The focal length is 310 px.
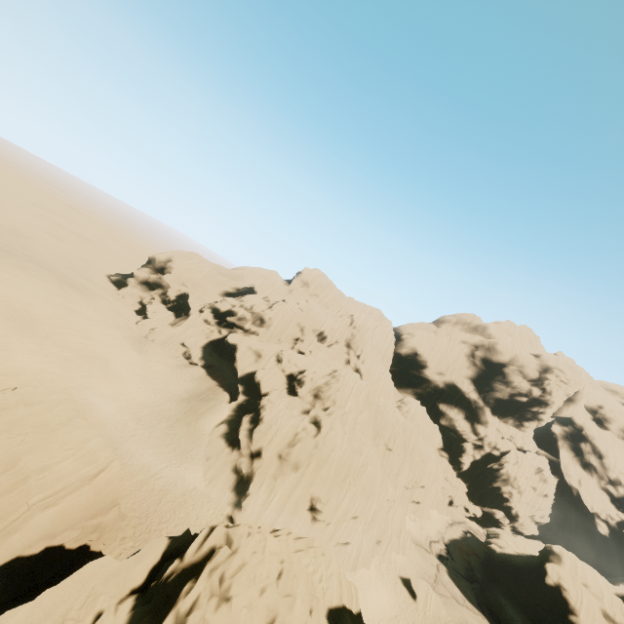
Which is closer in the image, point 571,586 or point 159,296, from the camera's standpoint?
point 571,586

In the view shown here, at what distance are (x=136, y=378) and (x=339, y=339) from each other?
119ft

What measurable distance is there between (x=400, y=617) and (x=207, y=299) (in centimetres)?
5621

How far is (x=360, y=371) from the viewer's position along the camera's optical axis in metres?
58.4

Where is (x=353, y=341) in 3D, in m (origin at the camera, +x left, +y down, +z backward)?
(-8.16, 5.86, -61.44)

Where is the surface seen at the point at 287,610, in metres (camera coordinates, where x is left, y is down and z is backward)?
(0.74, 8.93, -9.33)

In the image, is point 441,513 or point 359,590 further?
point 441,513

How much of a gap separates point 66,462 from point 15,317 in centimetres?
1953

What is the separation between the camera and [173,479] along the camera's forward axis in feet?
87.4

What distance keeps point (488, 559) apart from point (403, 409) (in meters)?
24.5

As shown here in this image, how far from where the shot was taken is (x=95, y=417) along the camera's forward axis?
27.0 m

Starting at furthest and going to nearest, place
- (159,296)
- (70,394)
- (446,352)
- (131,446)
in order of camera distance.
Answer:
(446,352)
(159,296)
(131,446)
(70,394)

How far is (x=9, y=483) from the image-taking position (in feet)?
49.8

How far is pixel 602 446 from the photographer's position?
72.4 meters

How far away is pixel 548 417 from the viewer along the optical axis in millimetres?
65750

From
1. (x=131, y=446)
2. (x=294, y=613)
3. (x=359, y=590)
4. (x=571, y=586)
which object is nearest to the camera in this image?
(x=294, y=613)

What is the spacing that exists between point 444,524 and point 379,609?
3098 centimetres

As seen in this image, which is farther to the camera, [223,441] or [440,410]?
[440,410]

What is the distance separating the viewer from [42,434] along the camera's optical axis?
690 inches

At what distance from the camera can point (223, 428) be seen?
35.1 m

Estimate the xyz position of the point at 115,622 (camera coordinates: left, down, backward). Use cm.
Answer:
(570, 900, -905)

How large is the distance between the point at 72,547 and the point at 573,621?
5013 cm

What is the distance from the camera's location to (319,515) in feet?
93.8
